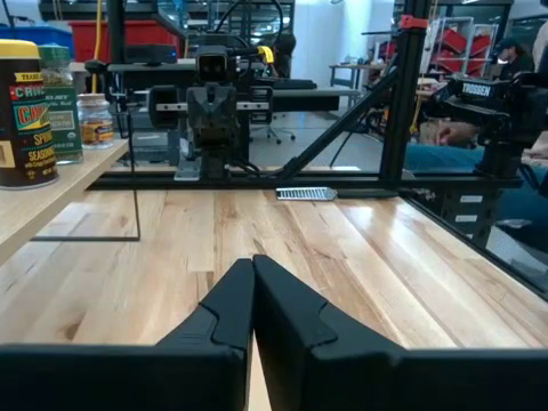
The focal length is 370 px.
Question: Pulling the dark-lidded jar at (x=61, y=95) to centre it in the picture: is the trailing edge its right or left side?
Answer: Left.

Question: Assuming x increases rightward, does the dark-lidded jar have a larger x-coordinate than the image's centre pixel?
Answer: No.

